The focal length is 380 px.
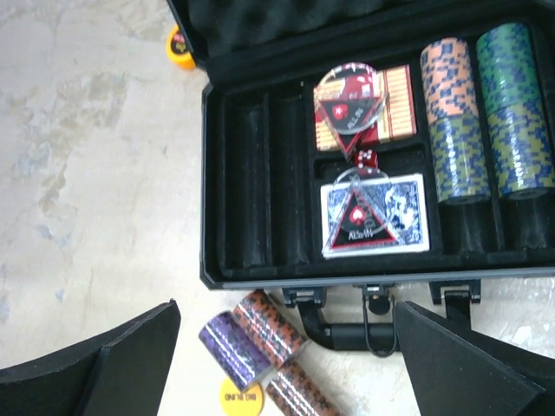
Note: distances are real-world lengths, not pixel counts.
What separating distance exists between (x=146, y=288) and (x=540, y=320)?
0.39 m

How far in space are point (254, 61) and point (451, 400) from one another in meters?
0.35

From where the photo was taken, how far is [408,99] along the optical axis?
329 mm

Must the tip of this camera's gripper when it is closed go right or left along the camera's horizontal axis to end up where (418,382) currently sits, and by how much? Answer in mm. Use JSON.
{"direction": "right", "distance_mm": 41}

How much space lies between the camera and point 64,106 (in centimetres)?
55.9

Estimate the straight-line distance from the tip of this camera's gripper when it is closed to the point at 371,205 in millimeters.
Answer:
193

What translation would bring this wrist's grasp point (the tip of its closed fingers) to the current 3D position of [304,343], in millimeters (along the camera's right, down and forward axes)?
(21, 83, 188)

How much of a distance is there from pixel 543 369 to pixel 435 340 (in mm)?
37

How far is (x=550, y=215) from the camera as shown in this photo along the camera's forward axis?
275mm

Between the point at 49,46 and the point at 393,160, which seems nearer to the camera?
the point at 393,160

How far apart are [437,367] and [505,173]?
227mm

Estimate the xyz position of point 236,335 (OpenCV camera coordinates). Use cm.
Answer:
(-3.8, 11.9, 35.0)

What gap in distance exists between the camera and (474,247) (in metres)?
0.30

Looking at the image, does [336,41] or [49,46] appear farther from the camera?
[49,46]

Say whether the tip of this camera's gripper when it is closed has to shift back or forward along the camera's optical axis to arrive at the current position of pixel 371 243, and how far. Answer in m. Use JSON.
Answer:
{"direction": "forward", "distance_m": 0.168}

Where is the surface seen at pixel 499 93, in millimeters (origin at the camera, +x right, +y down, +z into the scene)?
(174, -90, 286)

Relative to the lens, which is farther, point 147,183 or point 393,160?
point 147,183

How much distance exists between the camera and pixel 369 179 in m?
0.33

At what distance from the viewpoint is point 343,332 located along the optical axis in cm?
32.1

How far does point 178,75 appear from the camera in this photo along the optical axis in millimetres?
482

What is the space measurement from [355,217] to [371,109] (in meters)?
0.10

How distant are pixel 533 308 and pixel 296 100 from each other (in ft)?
0.94

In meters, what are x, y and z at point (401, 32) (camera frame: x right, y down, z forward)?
(0.108, -0.153, 0.324)

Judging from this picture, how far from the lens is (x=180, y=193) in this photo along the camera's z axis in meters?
0.45

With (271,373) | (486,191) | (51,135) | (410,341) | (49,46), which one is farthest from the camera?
(49,46)

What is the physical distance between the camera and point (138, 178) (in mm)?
477

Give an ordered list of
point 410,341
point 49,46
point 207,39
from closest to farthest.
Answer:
point 410,341 → point 207,39 → point 49,46
